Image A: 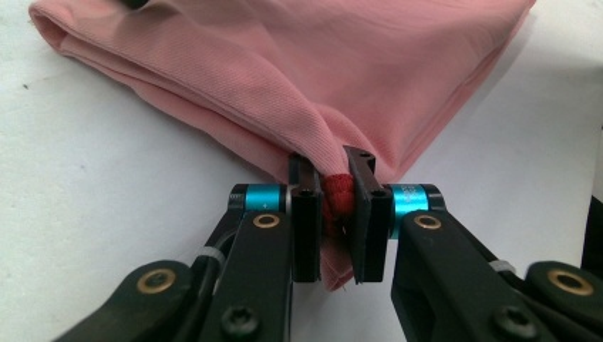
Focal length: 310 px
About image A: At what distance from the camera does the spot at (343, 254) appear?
9.2 centimeters
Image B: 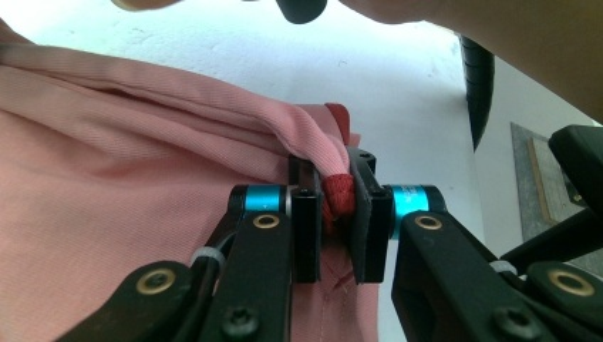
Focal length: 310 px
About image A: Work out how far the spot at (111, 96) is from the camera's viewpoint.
12.7 centimeters
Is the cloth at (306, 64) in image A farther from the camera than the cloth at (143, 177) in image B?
yep
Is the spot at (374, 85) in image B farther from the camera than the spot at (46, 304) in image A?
yep
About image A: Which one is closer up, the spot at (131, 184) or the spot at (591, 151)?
the spot at (131, 184)
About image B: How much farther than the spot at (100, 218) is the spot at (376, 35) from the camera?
12.9 centimeters
